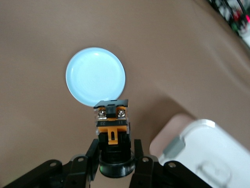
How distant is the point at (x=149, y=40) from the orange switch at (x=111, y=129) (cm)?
42.9 centimetres.
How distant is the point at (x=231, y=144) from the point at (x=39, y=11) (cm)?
66.9 centimetres.
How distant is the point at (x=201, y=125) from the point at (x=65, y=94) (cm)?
42.1 centimetres.
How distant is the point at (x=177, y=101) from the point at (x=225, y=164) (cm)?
23.5 centimetres.
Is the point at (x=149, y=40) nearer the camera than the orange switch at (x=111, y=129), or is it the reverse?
The orange switch at (x=111, y=129).
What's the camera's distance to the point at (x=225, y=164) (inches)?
17.1 inches.
